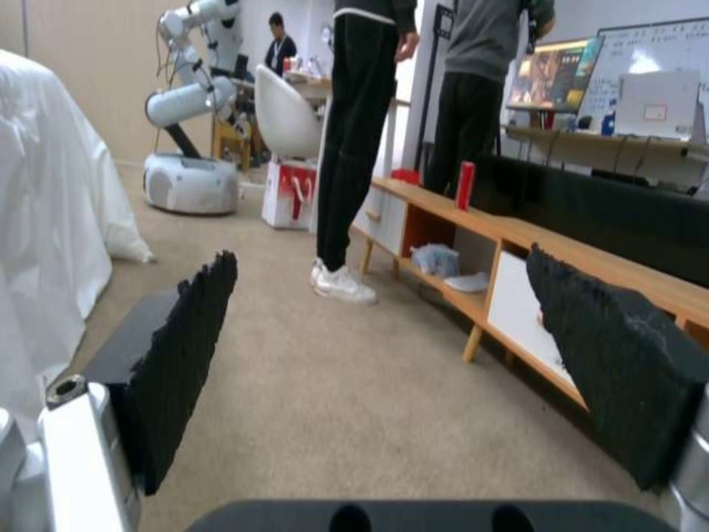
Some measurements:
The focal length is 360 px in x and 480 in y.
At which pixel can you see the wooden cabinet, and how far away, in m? (518, 258), 1.05 m
